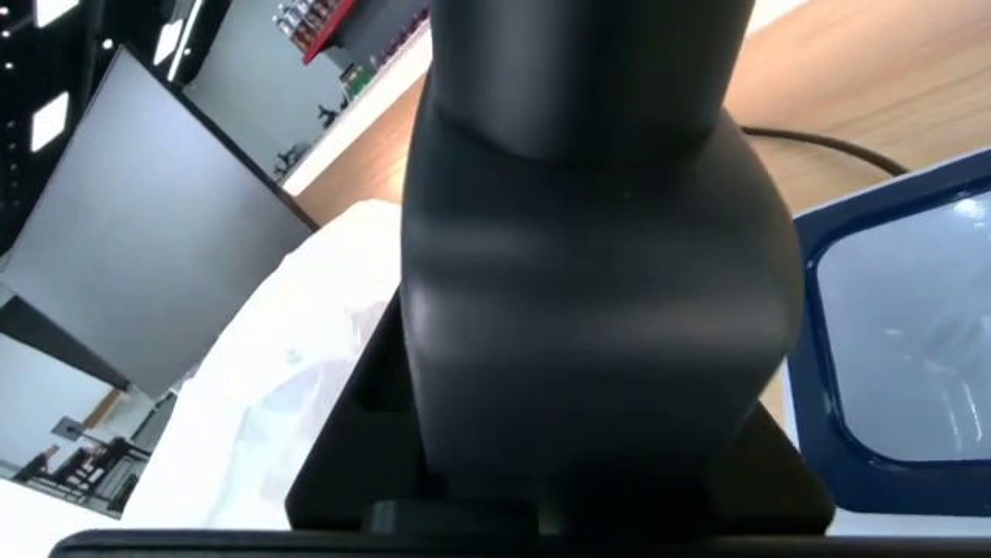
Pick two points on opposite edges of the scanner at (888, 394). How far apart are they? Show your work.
Actual span: about 9.7 cm
Opposite edges: (888, 183), (888, 512)
Apparent span = 512 - 183 = 329 px
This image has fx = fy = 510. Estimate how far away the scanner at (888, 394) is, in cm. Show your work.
Distance = focal length * actual span / apparent span = 510 * 9.7 / 329 = 15.0 cm
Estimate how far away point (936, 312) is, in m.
0.140
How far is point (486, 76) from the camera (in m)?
0.050
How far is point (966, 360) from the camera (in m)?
0.130
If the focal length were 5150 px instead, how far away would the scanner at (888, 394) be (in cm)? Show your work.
Distance = focal length * actual span / apparent span = 5150 * 9.7 / 329 = 151.8 cm
